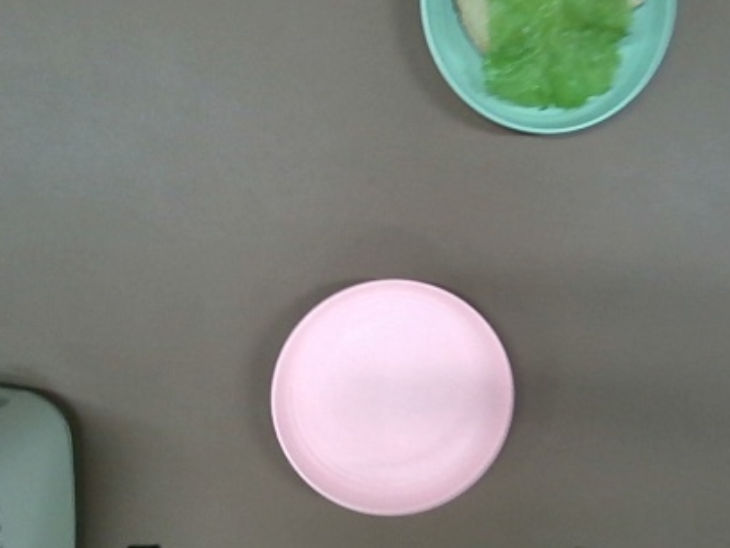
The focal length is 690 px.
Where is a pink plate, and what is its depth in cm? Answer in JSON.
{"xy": [391, 393], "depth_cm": 59.2}
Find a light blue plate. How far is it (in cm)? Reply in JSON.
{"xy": [438, 13], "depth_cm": 53.0}
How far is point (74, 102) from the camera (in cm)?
53.0
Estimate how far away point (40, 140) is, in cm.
53.2
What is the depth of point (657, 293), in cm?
60.2
